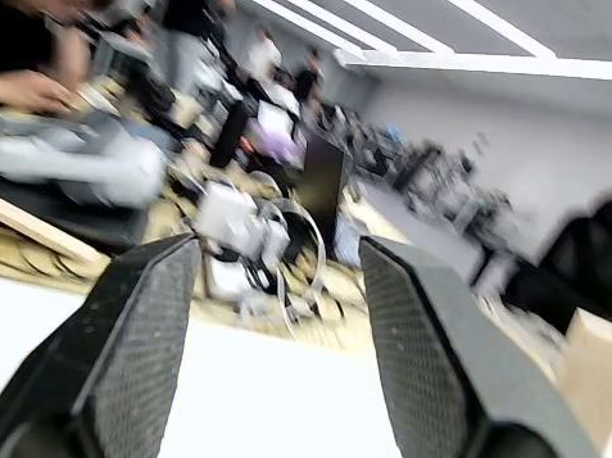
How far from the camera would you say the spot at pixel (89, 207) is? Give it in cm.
Somewhere near 50.8 cm.
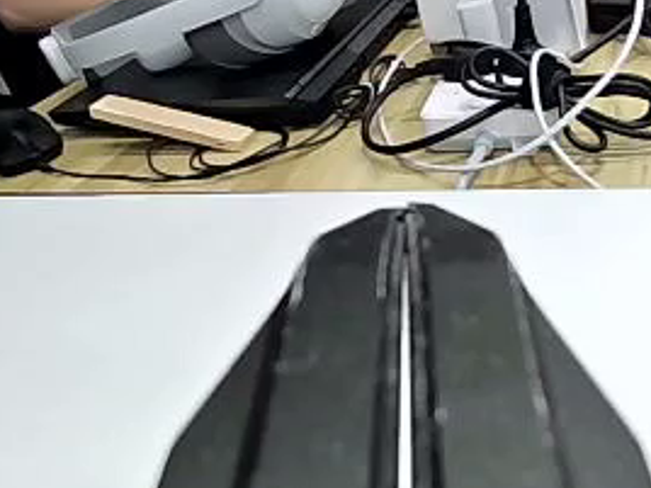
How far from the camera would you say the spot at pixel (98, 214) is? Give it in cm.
Somewhere near 50.2 cm.
